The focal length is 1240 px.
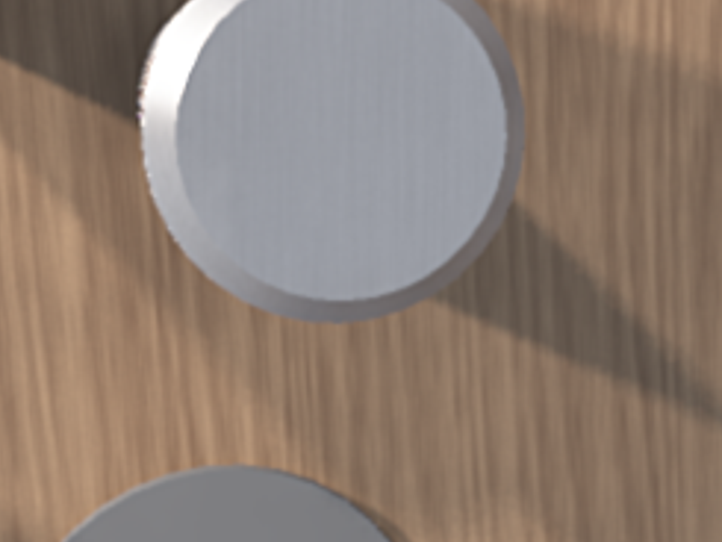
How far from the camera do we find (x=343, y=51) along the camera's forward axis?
0.541 ft

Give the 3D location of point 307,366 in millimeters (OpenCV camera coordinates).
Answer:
(-13, 24, 310)

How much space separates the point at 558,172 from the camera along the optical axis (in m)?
0.313

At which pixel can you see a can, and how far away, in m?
(331, 131), 0.167 m

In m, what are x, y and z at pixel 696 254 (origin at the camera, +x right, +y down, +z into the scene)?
(0.089, -0.004, 0.324)

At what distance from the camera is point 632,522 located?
334 mm

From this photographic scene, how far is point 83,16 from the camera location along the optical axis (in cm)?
28.7

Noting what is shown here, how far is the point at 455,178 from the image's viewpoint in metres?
0.171

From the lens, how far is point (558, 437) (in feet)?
1.068

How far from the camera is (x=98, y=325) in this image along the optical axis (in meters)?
0.300

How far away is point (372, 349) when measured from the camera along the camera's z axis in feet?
1.026
